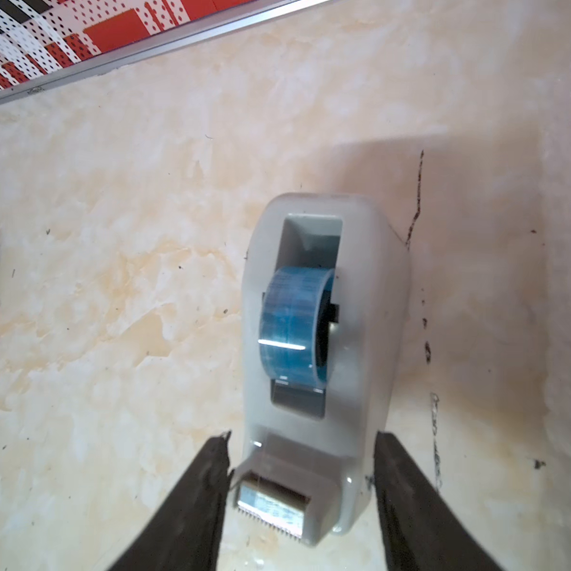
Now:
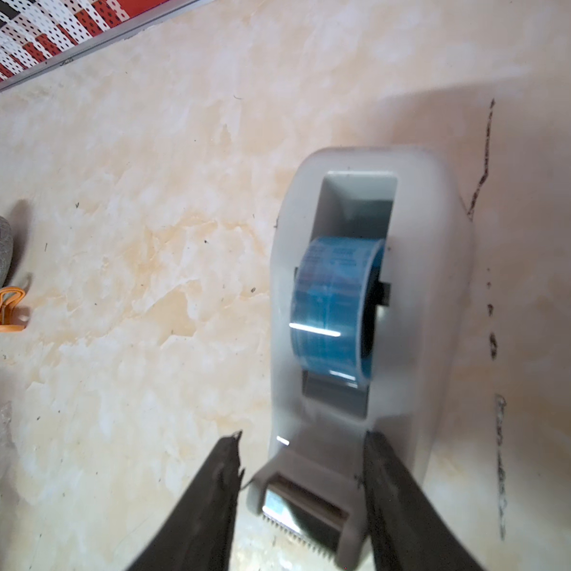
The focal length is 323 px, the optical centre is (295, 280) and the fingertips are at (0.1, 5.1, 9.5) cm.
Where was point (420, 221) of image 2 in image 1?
[360, 255]
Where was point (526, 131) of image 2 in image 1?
[448, 177]
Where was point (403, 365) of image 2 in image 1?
[352, 371]
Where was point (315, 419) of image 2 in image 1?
[283, 423]
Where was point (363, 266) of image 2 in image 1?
[317, 291]
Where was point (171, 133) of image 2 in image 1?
[145, 166]
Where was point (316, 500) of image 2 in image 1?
[282, 491]
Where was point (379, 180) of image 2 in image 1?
[329, 221]
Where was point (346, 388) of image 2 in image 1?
[311, 393]
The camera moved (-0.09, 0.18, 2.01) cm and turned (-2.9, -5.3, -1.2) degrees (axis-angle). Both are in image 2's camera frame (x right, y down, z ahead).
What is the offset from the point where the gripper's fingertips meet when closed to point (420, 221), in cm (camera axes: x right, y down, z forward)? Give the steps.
Match in image 1: (360, 255)
Lens distortion: small
Corrected for the turn = (360, 255) rotated by (2.9, 5.3, 1.2) degrees = (393, 239)
Parallax in x = 393 − 420 = -27 px
Pixels from centre = 393 − 295 = 98 px
Depth = (focal length × move right − pixels from centre × move ahead) ÷ parallax = (323 × (-0.09) − 98 × 2.01) ÷ (-27) = (-29.07 − 196.98) ÷ (-27) = -226.05 ÷ (-27) = 8.4 cm
Right of the camera = (x − centre x) × depth ÷ focal length = (420 − 295) × 8.4 ÷ 323 = 3.3 cm
Down from the camera = (y − centre y) × depth ÷ focal length = (221 − 280) × 8.4 ÷ 323 = -1.5 cm
Offset = (right, down, depth) − fingertips = (3.3, -1.5, 8.4) − (0.1, 5.1, 9.5) = (3.2, -6.6, -1.1) cm
Would the fingertips close on that exact spot? no
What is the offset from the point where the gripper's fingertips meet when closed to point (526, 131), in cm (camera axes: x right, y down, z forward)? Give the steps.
Match in image 1: (448, 177)
Lens distortion: small
Corrected for the turn = (448, 177) rotated by (2.9, 5.3, 1.2) degrees = (492, 157)
Parallax in x = 492 − 526 = -34 px
Pixels from centre = 492 − 295 = 197 px
Depth = (focal length × move right − pixels from centre × move ahead) ÷ parallax = (323 × (-0.09) − 197 × 2.01) ÷ (-34) = (-29.07 − 395.97) ÷ (-34) = -425.04 ÷ (-34) = 12.5 cm
Right of the camera ≈ 9.0 cm
Down from the camera ≈ -5.4 cm
Offset = (right, down, depth) − fingertips = (9.0, -5.4, 12.5) − (0.1, 5.1, 9.5) = (8.9, -10.5, 3.0) cm
Would the fingertips close on that exact spot? no
